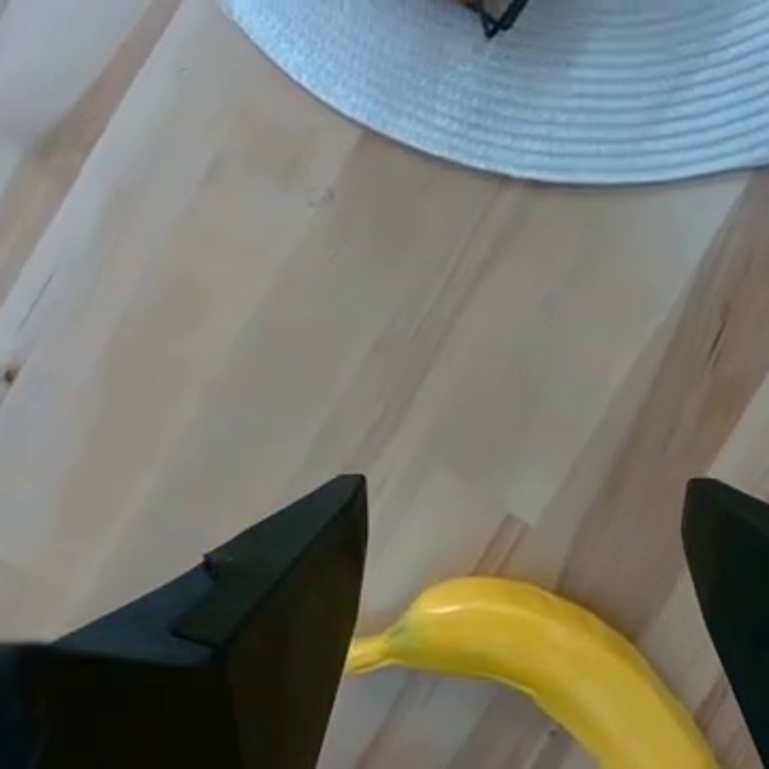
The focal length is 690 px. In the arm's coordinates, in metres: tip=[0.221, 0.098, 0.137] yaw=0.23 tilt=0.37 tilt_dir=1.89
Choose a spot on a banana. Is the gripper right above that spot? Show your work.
Banana: pixel (535, 656)
Going straight down, the gripper lands at: (521, 450)
Gap right in the picture ≈ 0.004 m
Gap up in the picture ≈ -0.068 m
Picture right, in the arm's axes = (cos(yaw), sin(yaw)) = (cos(0.23), sin(0.23)) = (0.974, 0.228)
Picture up, in the arm's axes = (-sin(yaw), cos(yaw)) = (-0.228, 0.974)
Move = gap right × picture right + gap up × picture up = 0.004 × (0.974, 0.228) + (-0.068) × (-0.228, 0.974) = (0.019, -0.065) m
Target = tip + move = (0.221, 0.098) + (0.019, -0.065) = (0.240, 0.033) m
Length of the move = √(0.019² + (-0.065)²) = 0.068 m
Lined up (within 0.02 m)? 0.068 ≥ 0.02, so no
